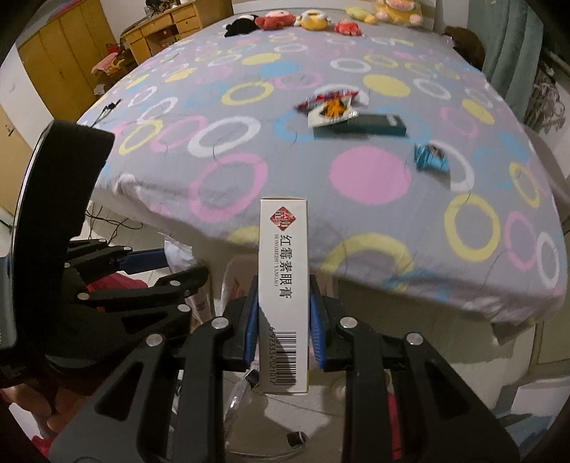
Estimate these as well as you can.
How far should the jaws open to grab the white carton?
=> 0.9 inches
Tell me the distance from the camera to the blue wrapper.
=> 9.2 inches
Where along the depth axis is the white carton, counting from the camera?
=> 4.0 inches
